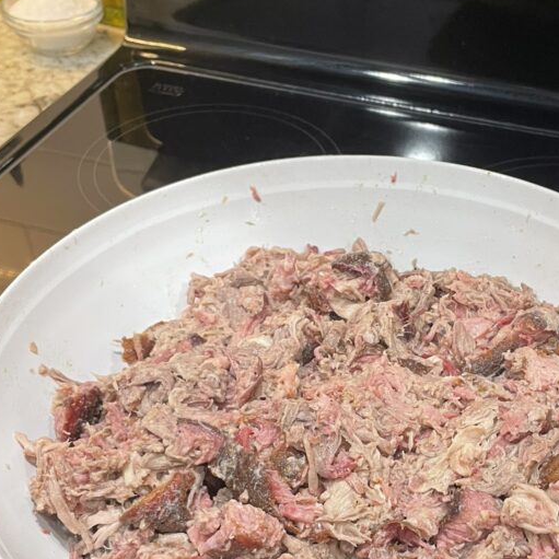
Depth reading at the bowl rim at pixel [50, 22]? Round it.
89 centimeters

